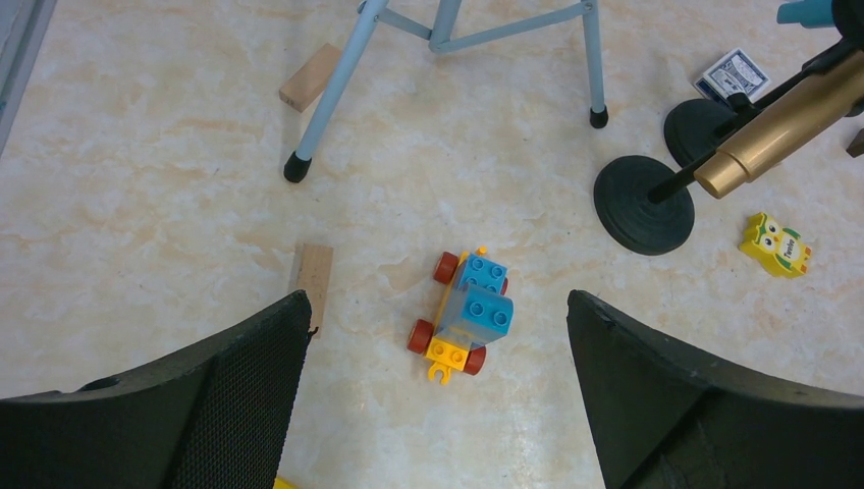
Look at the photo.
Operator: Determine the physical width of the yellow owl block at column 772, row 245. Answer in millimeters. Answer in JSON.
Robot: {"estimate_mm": 72}
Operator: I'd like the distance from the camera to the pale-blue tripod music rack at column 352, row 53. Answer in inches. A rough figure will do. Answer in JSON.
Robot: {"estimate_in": 13}
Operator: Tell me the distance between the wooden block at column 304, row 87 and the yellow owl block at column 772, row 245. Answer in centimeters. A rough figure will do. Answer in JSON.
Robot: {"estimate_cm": 51}
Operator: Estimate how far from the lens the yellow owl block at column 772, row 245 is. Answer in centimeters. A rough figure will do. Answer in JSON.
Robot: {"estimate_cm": 47}
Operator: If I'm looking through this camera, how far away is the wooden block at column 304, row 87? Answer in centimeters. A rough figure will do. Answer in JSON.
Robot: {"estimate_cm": 41}
